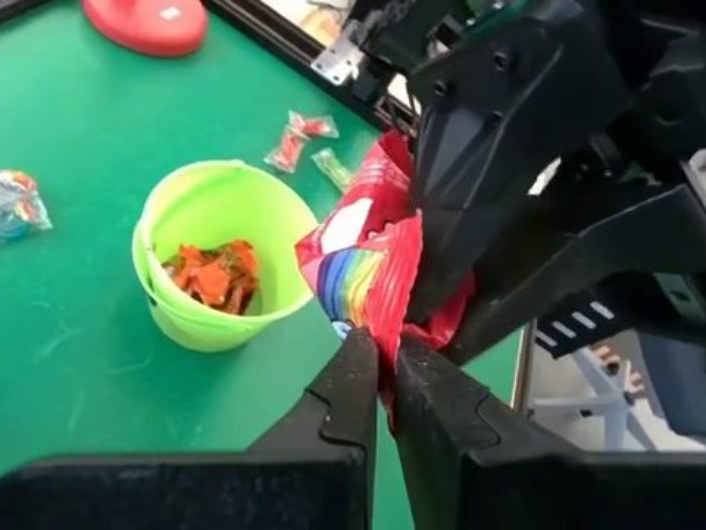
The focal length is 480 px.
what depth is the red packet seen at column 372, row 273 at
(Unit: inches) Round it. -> approximately 5 inches
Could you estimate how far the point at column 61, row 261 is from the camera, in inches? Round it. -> approximately 16 inches
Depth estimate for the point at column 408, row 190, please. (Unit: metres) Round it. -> approximately 0.14 metres
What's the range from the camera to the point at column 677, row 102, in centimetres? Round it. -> approximately 12 centimetres
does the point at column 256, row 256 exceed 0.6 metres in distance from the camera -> no
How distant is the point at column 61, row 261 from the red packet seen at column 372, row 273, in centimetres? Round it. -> approximately 39 centimetres
